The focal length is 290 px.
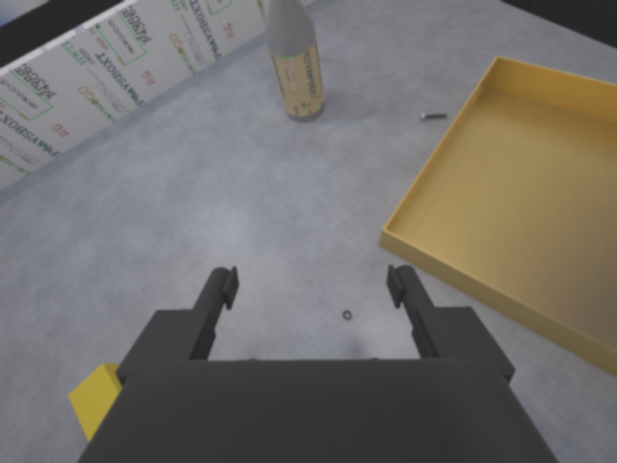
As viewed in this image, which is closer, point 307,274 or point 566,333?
point 566,333

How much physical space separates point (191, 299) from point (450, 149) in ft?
1.358

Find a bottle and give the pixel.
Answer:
(295, 59)

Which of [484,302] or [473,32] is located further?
[473,32]

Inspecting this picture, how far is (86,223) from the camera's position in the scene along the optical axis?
1.540ft

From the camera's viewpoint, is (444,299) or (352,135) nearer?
(444,299)

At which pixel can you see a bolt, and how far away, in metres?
[432,116], 0.438 metres

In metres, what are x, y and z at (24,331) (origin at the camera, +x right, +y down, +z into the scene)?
(-0.396, 0.139, 0.405)

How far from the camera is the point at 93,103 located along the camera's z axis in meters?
0.525

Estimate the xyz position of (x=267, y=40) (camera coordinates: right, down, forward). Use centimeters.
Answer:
(-5.3, -24.7, 37.7)

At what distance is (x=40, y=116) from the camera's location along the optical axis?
1.618 feet

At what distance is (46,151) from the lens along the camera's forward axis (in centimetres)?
53.5

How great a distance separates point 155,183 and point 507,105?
0.561m

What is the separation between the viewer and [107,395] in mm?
324

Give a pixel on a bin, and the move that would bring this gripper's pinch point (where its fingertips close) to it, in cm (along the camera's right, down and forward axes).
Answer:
(524,205), offset (26.8, -5.4, 21.1)

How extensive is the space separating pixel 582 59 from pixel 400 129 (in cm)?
30.1

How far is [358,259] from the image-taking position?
370 millimetres

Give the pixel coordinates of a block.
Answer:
[95,396]

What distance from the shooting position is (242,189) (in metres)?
0.447

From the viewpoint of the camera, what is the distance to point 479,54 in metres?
0.486

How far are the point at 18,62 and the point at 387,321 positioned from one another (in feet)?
2.132
